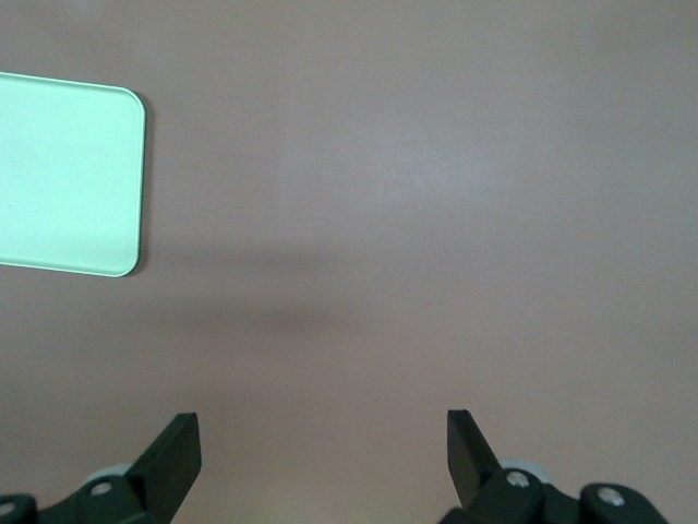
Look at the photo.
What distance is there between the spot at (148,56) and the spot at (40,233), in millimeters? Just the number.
299
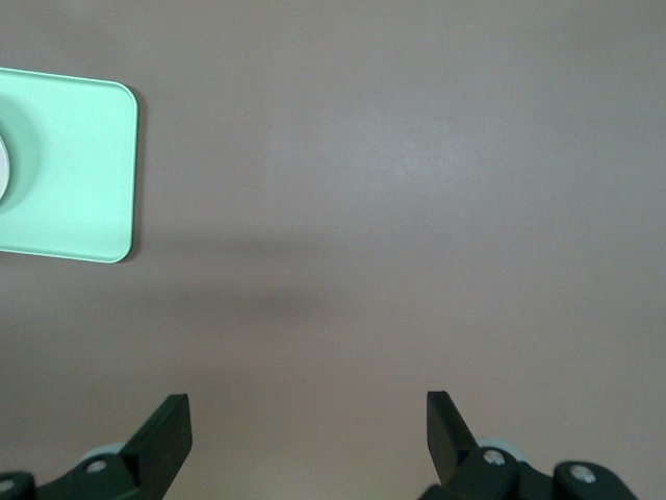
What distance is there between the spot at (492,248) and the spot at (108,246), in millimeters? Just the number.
589
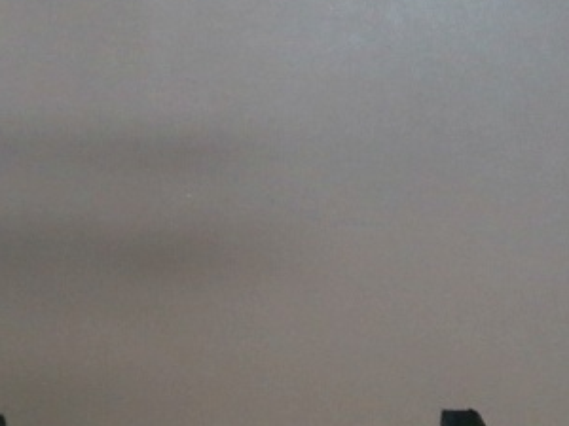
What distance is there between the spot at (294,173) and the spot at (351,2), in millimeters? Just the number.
149
